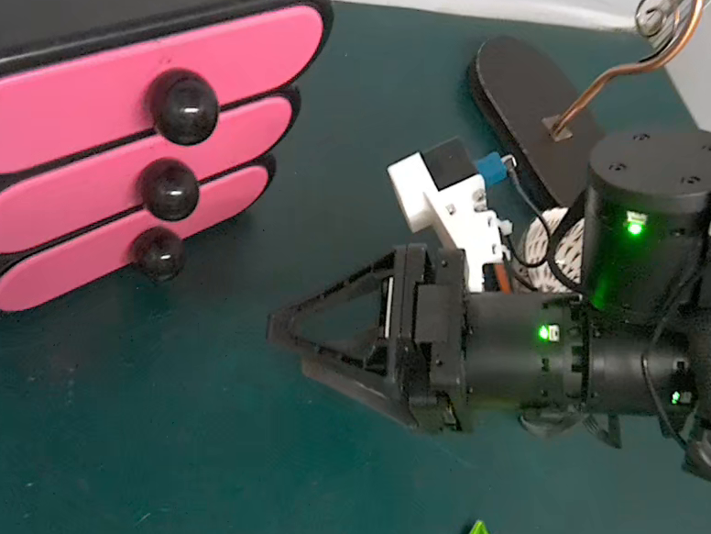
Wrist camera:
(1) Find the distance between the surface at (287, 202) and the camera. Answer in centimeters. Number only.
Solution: 46.8
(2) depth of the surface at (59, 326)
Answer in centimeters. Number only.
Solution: 36.4
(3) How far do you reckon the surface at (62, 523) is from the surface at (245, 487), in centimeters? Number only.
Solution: 9.7
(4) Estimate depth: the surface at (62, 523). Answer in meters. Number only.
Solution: 0.315
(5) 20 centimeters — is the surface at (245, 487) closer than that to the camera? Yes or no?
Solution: no
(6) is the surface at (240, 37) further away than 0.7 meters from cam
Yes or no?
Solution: no
